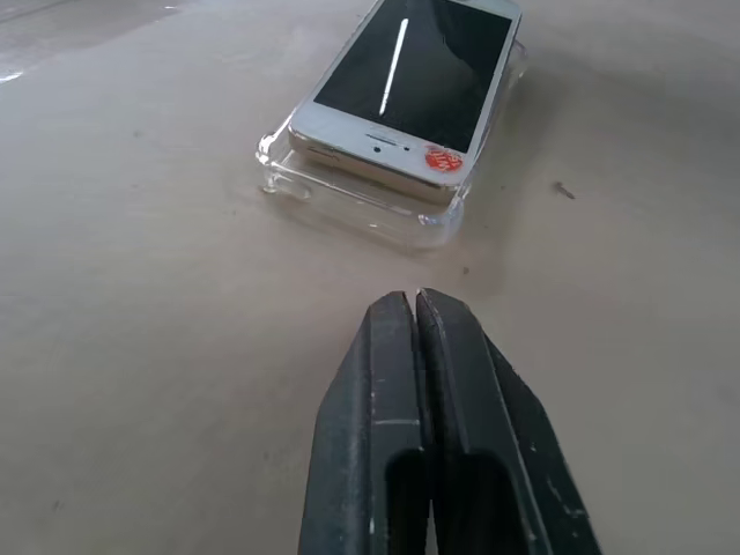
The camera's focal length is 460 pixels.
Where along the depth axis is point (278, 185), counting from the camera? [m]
It's about 0.133 m away.
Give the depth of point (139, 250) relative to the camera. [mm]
That's 111 mm.
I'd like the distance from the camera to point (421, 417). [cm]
It's 6.1 cm away.
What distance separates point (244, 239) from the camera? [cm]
The camera is 11.8 cm from point (244, 239).
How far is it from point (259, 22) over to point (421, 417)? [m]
Just about 0.192 m.
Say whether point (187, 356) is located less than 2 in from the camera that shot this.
no
